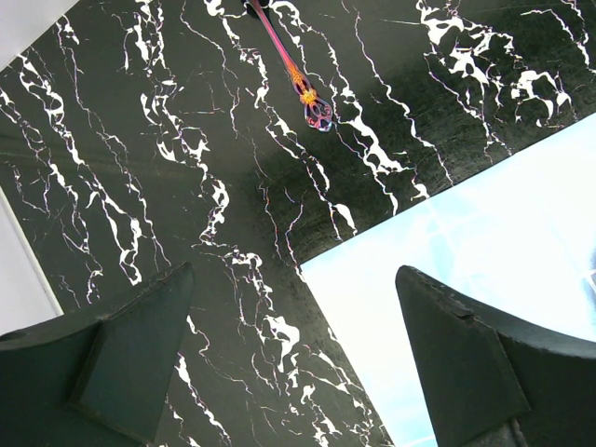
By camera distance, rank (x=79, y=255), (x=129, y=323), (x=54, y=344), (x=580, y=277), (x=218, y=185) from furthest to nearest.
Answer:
(x=79, y=255) > (x=218, y=185) > (x=580, y=277) > (x=129, y=323) > (x=54, y=344)

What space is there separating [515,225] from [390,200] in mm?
103

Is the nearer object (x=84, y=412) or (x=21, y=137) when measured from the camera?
(x=84, y=412)

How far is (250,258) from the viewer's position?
1.180 ft

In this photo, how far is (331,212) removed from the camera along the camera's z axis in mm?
336

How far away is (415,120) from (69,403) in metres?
0.310

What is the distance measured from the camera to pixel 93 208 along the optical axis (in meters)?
0.401

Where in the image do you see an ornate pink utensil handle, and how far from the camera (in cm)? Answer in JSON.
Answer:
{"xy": [301, 83], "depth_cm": 32.8}

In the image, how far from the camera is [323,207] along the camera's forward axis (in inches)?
13.30

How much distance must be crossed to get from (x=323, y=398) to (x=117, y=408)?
29.8cm

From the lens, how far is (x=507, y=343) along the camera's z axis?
0.074 meters

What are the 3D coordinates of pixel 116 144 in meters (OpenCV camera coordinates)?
(-0.196, -0.088, 0.388)

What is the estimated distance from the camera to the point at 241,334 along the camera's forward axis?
0.368m

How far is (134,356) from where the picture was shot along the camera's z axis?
0.318ft

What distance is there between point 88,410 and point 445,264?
0.293m

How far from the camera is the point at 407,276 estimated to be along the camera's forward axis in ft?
0.460

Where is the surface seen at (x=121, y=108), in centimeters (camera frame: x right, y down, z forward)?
(-18.9, -12.6, 38.3)

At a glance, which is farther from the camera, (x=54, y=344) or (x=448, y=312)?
(x=448, y=312)
